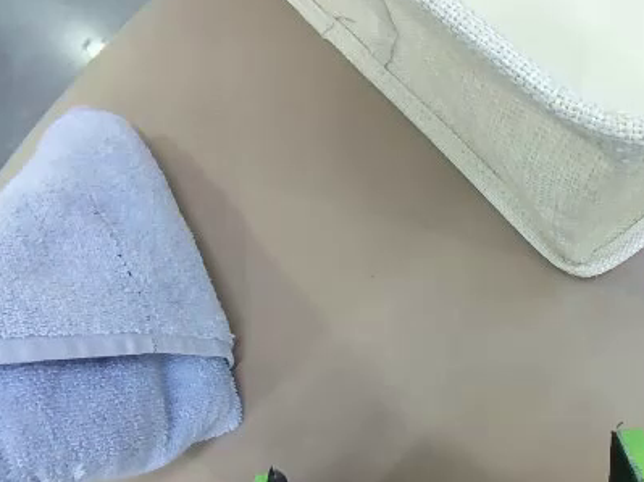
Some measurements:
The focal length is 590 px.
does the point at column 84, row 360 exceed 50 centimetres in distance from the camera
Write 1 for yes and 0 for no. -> 0
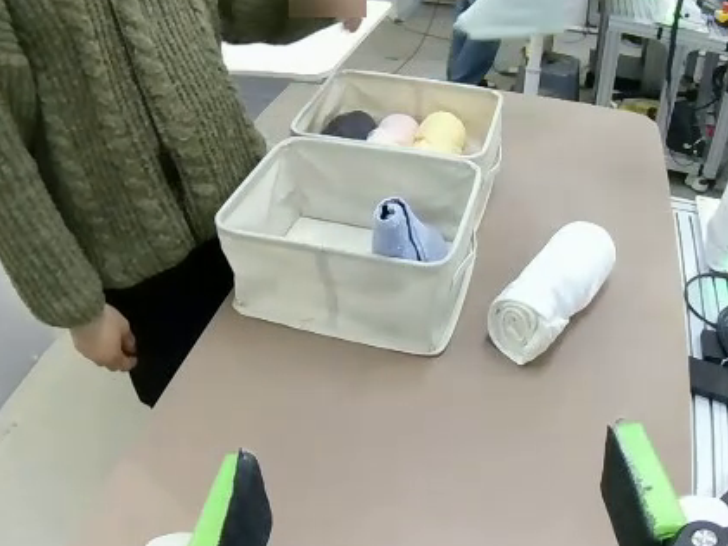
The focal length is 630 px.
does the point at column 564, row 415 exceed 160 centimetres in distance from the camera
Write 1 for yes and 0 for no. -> 0
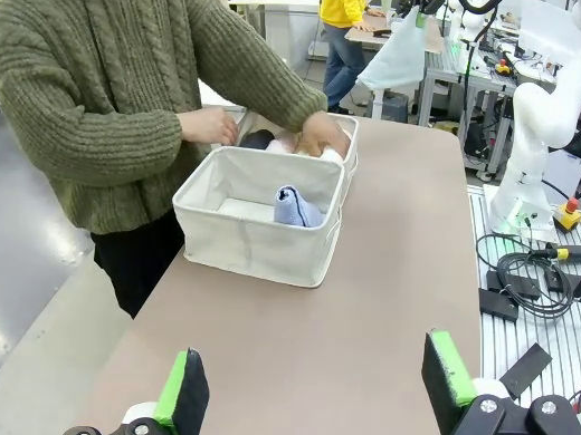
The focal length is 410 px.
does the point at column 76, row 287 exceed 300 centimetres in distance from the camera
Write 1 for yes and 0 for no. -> 0
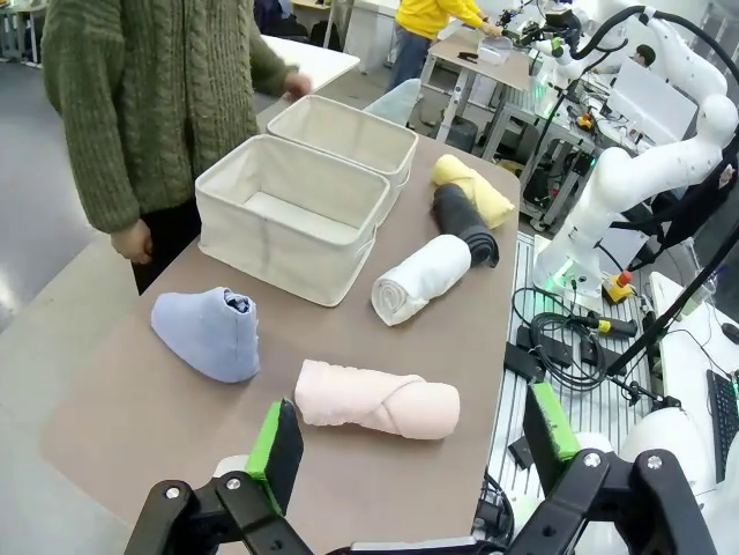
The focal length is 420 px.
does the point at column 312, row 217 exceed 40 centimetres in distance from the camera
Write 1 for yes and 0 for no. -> 1
